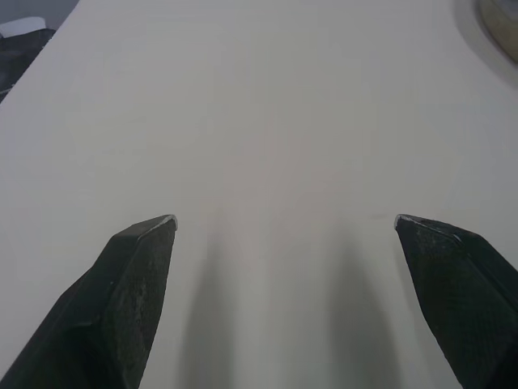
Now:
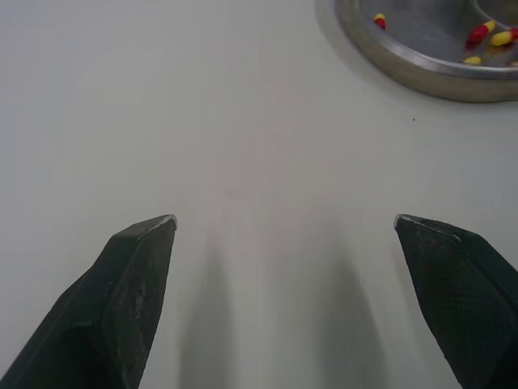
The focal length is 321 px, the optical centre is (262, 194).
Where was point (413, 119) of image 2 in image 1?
out of view
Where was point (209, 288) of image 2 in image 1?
[366, 304]
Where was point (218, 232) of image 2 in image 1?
[371, 243]
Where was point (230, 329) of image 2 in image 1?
[395, 355]
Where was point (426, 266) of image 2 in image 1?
on the gripper
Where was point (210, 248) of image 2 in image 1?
[363, 260]
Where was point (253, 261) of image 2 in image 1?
hidden
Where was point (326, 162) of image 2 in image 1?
[490, 180]
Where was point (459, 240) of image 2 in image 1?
on the gripper
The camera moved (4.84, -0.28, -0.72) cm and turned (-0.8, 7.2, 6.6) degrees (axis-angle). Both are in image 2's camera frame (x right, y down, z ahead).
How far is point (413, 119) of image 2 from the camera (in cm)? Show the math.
In image 1: out of view, so can't triangulate
Estimated depth ≈ 16.7 cm
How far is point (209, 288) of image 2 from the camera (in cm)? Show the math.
In image 1: (366, 304)
Lens distortion: small
Corrected for the turn = (366, 304) rotated by (0.8, -7.2, -6.6) degrees = (334, 285)
Disparity in x = 334 − 209 = 125 px
Pixels from centre = 334 − 262 = 72 px
Depth = (focal length × move right − pixels from centre × move ahead) ÷ disparity = (321 × 4.84 − 72 × (-0.72)) ÷ 125 = (1553.64 − (-51.84)) ÷ 125 = 1605.48 ÷ 125 = 12.8 cm
